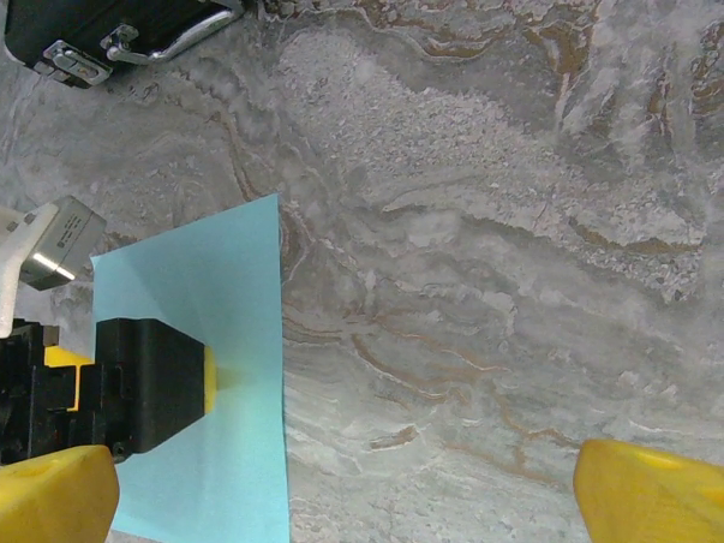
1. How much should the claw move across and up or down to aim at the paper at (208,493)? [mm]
77 mm left, 147 mm down
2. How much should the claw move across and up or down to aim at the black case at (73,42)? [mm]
188 mm left, 89 mm up
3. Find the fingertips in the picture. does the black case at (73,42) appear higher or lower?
higher
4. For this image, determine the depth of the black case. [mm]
326 mm
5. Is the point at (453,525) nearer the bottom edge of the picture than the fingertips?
yes
